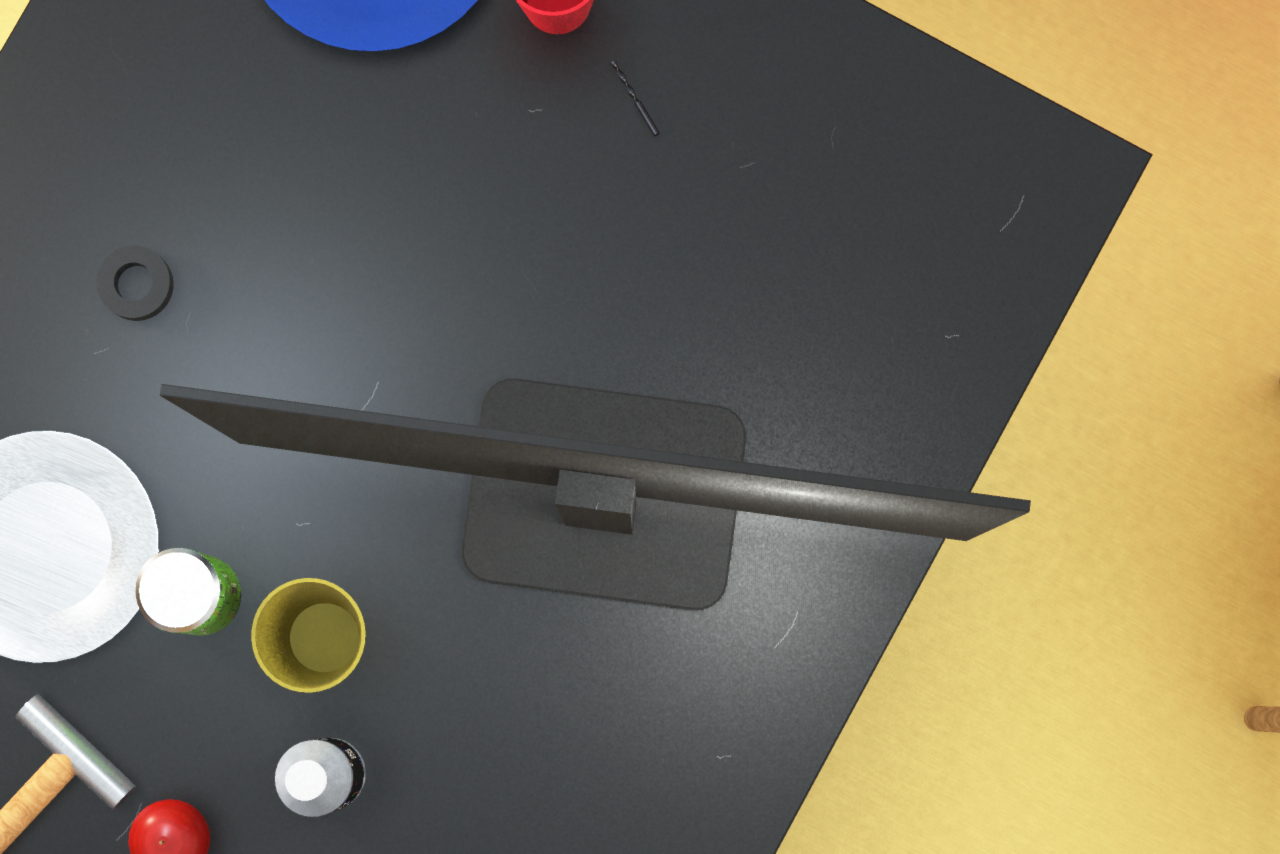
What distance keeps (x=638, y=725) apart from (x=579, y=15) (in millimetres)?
582

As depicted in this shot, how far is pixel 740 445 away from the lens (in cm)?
225.4

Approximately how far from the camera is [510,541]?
224.7 cm

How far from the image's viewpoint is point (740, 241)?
2280 millimetres

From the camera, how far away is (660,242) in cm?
228.0

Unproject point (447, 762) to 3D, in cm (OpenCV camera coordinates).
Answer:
(-15.8, 27.5, 224.0)

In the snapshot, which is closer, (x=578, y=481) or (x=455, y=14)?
(x=578, y=481)

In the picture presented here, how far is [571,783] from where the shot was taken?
2.238 meters

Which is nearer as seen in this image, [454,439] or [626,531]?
[454,439]

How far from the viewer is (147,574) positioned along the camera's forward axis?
2.133 meters

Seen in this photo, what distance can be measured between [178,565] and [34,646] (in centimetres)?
18.3

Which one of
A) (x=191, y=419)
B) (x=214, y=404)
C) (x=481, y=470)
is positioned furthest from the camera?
(x=191, y=419)

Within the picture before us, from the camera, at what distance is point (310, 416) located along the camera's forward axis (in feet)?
6.005

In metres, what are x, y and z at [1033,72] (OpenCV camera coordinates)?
(0.448, -0.403, 3.114)

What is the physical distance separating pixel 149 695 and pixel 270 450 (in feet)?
0.734

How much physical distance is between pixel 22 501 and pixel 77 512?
0.046 metres

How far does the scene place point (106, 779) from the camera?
2213 millimetres

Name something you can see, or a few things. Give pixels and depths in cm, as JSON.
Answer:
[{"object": "bottle", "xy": [320, 776], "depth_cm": 207.6}]
